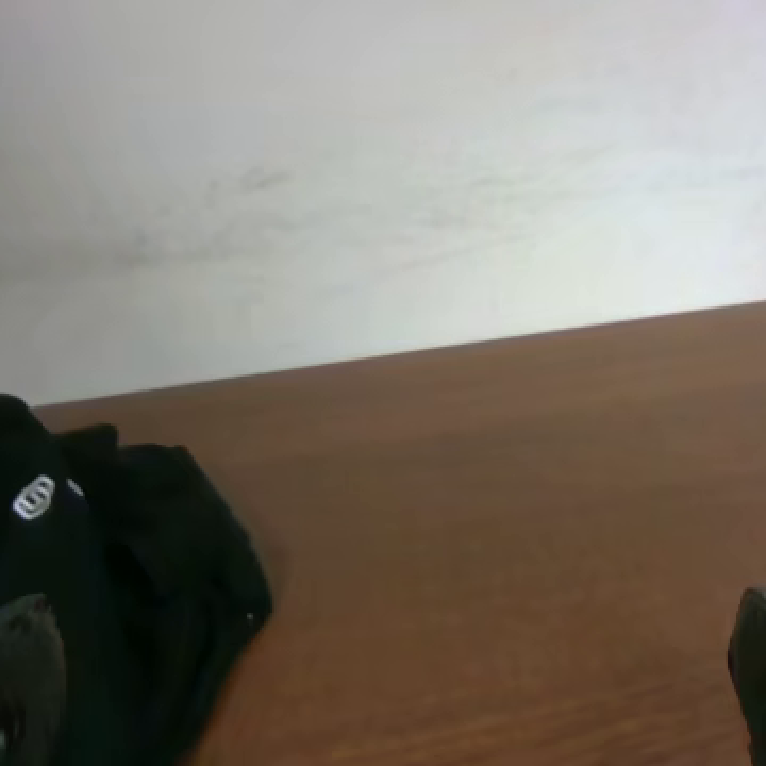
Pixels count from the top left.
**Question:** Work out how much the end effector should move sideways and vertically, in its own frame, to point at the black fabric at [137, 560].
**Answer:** left 135mm, down 163mm

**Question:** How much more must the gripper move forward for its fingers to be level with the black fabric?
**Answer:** approximately 205mm

